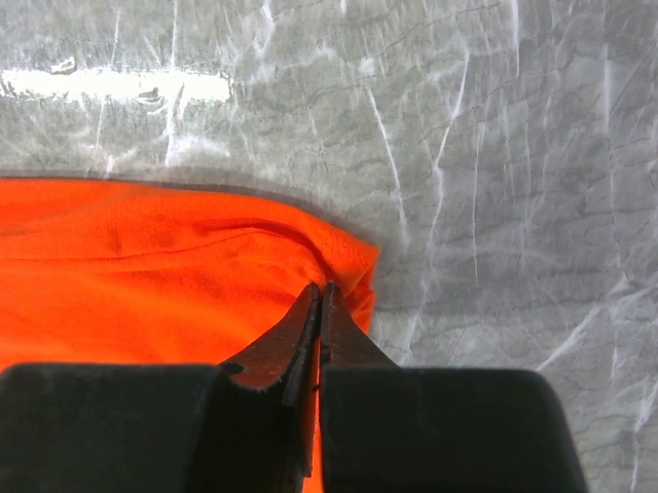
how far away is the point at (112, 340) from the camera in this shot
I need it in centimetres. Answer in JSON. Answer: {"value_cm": 16.9}
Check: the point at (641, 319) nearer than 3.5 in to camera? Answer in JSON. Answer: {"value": false}
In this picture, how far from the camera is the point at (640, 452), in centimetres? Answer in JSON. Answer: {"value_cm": 18.6}
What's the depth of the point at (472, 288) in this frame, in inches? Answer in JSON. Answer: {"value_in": 6.2}
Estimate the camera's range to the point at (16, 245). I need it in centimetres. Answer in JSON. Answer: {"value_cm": 15.1}
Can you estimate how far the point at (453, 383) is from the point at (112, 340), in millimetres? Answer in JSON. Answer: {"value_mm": 174}
